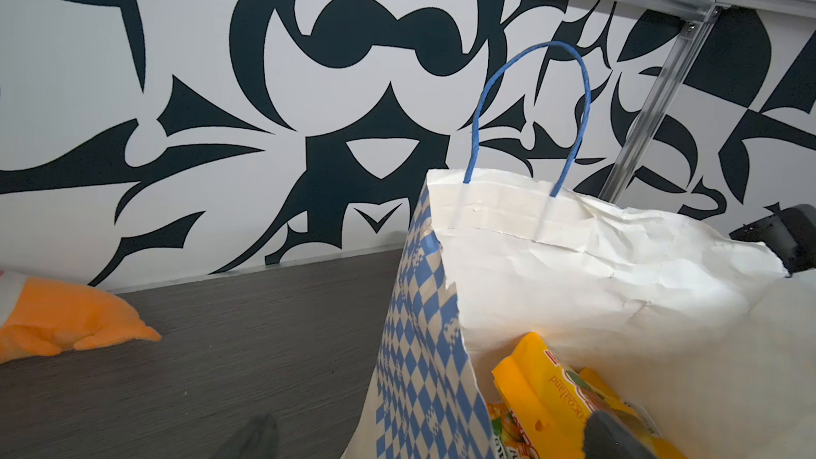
Input: In a 1x2 grid whose cells are indexed by decreasing x, which cell contains the orange plush toy at pixel x=13, y=327, column 1 or column 0?
Output: Column 1.
Input: Counting pixel rows from the top of the image, which of the yellow-orange mango packet at pixel x=555, y=397 or the orange plush toy at pixel x=13, y=327 has the higher row index?
Output: The yellow-orange mango packet.
Input: If the yellow-orange mango packet at pixel x=555, y=397 were spun around to face directly away from the orange plush toy at pixel x=13, y=327, which side of the picture would it be facing, left or right?
Output: Right.
